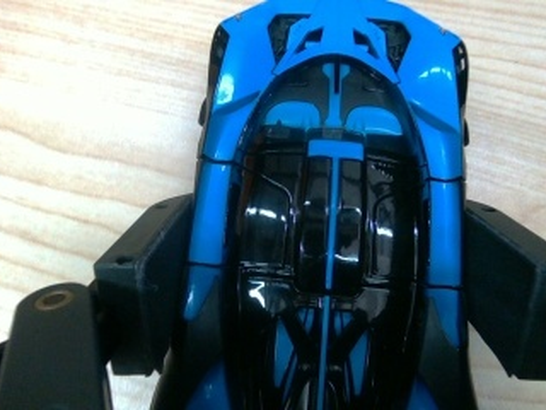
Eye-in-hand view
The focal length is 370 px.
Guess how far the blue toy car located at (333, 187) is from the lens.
approx. 77 mm
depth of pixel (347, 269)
approx. 75 mm
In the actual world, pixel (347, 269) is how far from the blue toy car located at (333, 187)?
approx. 17 mm
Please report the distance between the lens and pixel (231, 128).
approx. 81 mm
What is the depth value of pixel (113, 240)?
approx. 108 mm
